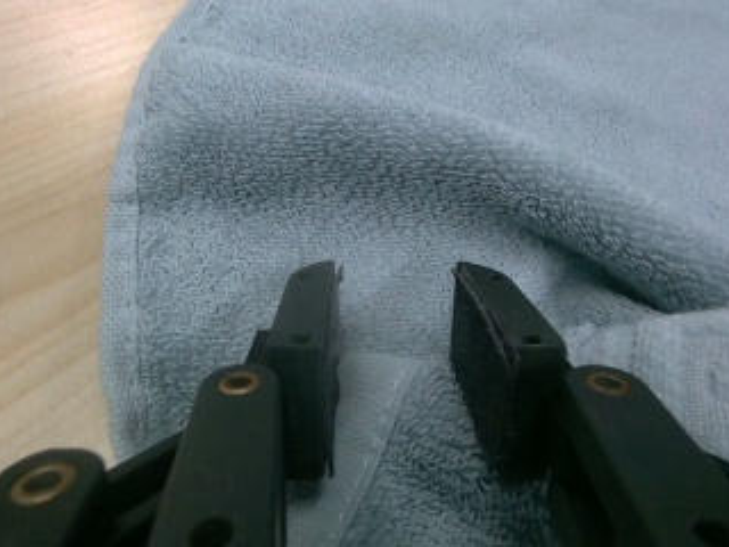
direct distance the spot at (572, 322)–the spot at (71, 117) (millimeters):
138
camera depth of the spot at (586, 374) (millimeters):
71
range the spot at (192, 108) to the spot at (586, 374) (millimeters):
100
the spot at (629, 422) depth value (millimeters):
62
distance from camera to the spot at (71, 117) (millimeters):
129
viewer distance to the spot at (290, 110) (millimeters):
113
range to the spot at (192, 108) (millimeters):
114
